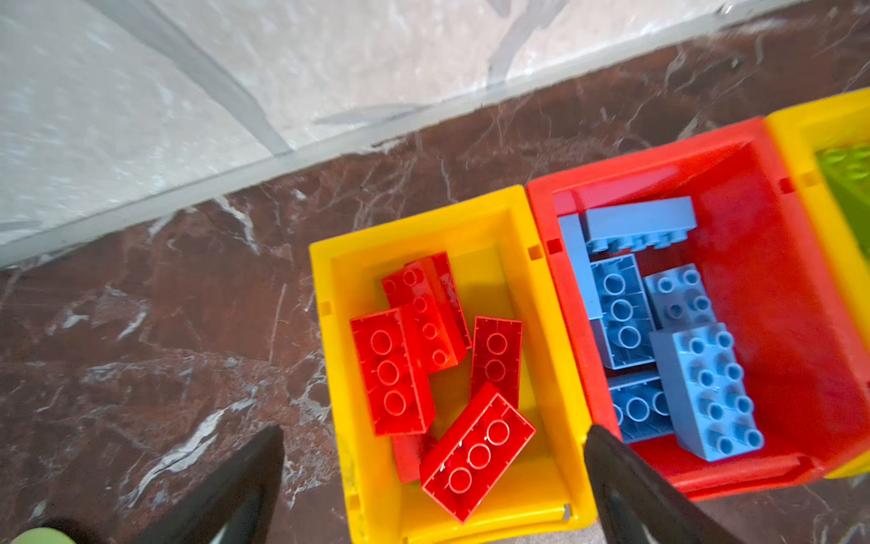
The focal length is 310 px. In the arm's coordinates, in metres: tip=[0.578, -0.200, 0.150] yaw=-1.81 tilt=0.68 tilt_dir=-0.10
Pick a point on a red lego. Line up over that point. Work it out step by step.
Red lego: at (490, 433)
Spot straight below the gripper: (452, 382)
Error right in the image ≈ 0.023 m
Error up in the image ≈ -0.020 m
Image right, in the arm's axes = (cos(yaw), sin(yaw)) = (cos(-1.81), sin(-1.81)) = (-0.237, -0.972)
Image up, in the arm's axes = (-sin(yaw), cos(yaw)) = (0.972, -0.237)
Move = error right * image right + error up * image up = 0.023 * (-0.237, -0.972) + (-0.020) * (0.972, -0.237) = (-0.025, -0.018) m
New position = tip + move = (0.578, -0.200) + (-0.025, -0.018) = (0.553, -0.218) m
Distance to move = sqrt((-0.025)^2 + (-0.018)^2) = 0.031 m
Already lined up (within 0.02 m)? 0.031 >= 0.02, so no
